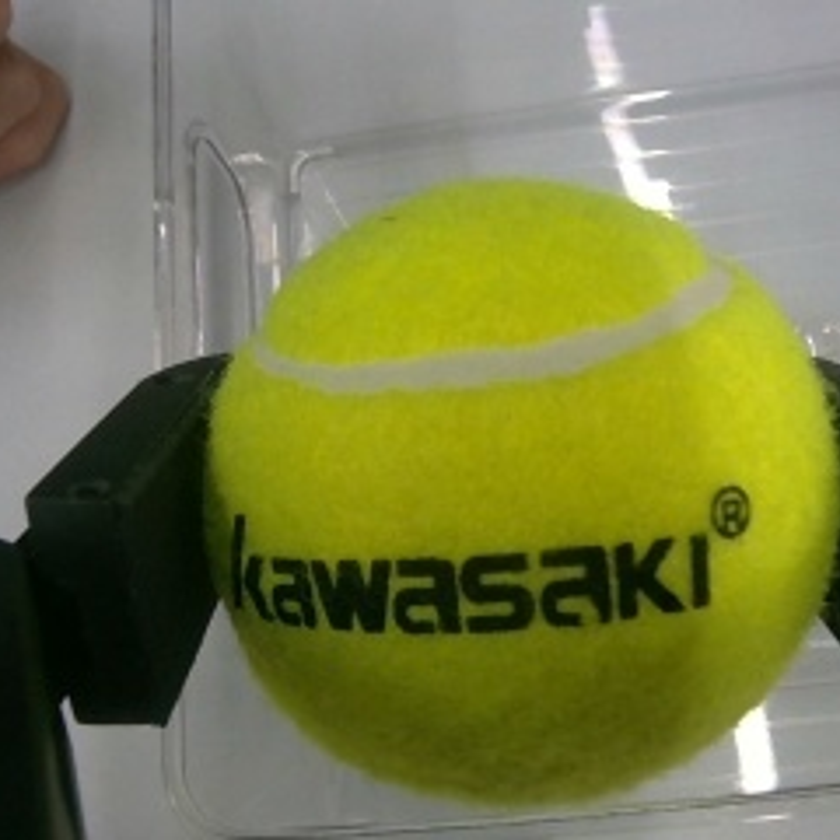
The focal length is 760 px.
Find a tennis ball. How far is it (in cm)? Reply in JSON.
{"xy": [523, 474], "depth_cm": 6.4}
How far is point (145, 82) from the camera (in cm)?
22.5
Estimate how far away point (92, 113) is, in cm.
22.5
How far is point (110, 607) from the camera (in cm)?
7.1
